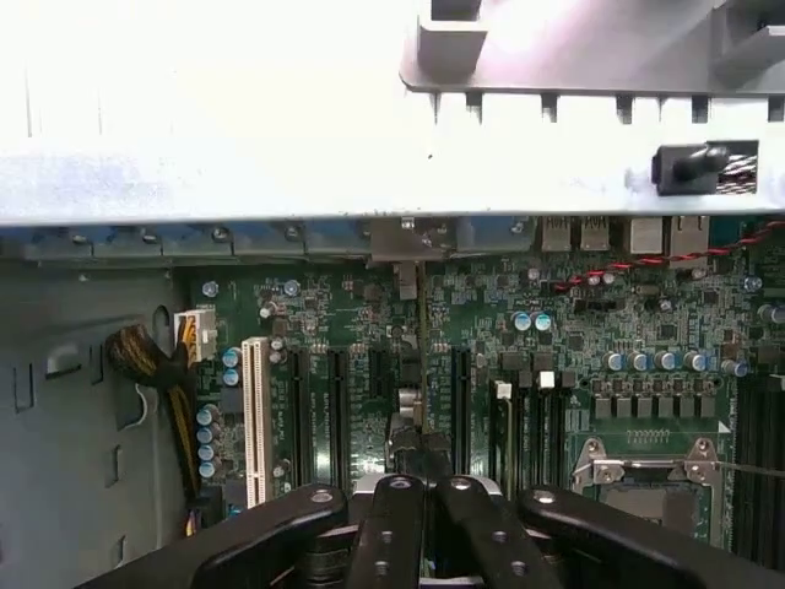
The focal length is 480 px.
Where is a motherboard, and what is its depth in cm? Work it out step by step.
Location: (595, 387)
Opposite edges: (217, 355), (738, 389)
Apparent size = √((738 - 217)² + (389 - 355)²) = 522 px
Physical size ≈ 26.2 cm
Depth = focal length · physical size / apparent size = 480 · 26.2 / 522 = 24.1 cm
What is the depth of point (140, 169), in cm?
9.0
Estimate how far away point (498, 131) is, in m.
0.09
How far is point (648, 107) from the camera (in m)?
0.25
